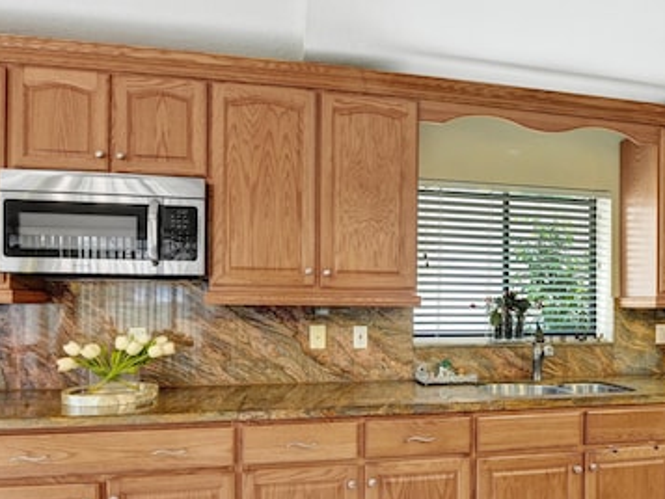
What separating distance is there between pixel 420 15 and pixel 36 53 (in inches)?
59.0

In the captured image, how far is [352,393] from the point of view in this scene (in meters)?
2.66

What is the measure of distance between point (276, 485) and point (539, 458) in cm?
110

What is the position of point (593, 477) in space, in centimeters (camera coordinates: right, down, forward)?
(113, 99, 252)

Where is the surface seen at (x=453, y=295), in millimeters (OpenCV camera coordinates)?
(666, 252, 3331)

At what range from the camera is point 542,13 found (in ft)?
7.67

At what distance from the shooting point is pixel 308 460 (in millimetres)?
2346

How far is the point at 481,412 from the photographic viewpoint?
8.09 ft

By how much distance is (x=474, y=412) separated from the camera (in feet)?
8.08

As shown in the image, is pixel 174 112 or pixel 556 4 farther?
pixel 174 112

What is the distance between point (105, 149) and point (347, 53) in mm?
1081

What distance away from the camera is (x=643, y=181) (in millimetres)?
3243

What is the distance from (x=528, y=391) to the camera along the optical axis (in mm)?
3045

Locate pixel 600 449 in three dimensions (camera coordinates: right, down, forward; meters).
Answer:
(1.17, 0.87, 2.54)

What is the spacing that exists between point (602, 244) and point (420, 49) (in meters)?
1.63

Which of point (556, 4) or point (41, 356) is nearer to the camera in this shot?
point (556, 4)

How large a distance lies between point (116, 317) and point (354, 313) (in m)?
1.11

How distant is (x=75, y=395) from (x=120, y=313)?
0.62 m

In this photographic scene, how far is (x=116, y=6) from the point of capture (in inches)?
98.0

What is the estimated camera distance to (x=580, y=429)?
8.32 ft
